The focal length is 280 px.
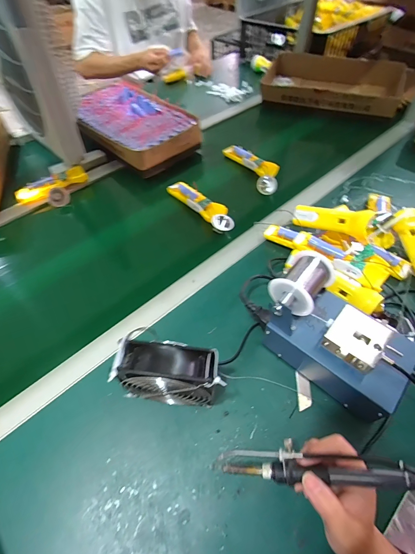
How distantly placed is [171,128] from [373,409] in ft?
2.385

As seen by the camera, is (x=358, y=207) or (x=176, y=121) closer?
(x=358, y=207)

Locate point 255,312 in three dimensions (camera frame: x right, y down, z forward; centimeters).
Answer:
(7.6, 5.6, 43.7)

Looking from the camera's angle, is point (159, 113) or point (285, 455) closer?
point (285, 455)

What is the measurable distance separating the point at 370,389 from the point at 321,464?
0.133m

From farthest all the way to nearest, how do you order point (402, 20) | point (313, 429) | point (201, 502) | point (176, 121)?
1. point (402, 20)
2. point (176, 121)
3. point (313, 429)
4. point (201, 502)

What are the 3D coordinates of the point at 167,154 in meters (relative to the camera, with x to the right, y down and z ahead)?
(-0.101, -0.315, 0.723)

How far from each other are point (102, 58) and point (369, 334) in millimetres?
1285

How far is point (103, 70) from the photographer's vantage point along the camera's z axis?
1.084m

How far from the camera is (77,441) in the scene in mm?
387

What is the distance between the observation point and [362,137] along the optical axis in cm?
89.0

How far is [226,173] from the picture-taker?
2.561 ft

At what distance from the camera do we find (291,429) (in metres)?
0.383

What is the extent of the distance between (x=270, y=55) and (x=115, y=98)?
0.705 metres

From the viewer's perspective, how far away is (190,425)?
0.393 m

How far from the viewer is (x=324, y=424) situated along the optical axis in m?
0.386

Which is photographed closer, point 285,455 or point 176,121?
point 285,455

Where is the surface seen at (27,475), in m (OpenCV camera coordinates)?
(-0.231, 0.256, 0.365)

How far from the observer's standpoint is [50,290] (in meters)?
1.079

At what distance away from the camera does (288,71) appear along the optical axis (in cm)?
102.7

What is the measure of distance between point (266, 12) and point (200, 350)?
5.213 feet

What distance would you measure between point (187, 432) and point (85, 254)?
0.817 m

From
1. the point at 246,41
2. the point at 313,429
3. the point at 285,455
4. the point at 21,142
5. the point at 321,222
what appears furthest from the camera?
the point at 246,41
